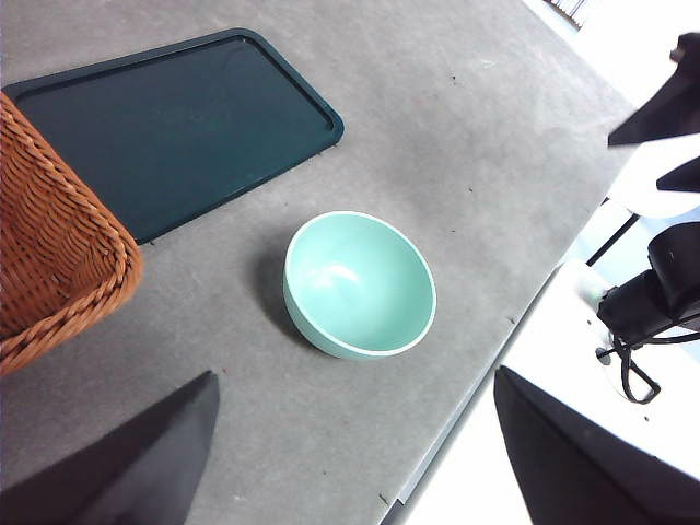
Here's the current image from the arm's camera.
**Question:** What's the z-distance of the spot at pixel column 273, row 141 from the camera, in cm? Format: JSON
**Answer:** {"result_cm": 47.2}

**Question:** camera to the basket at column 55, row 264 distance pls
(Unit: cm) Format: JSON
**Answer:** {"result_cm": 32.0}

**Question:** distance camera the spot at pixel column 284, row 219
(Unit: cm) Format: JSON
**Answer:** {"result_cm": 43.7}

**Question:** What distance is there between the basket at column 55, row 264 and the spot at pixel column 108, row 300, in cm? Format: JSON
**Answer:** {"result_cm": 7.5}

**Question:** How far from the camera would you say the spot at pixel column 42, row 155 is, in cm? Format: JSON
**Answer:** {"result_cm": 30.3}

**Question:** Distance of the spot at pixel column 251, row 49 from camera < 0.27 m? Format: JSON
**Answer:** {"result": false}

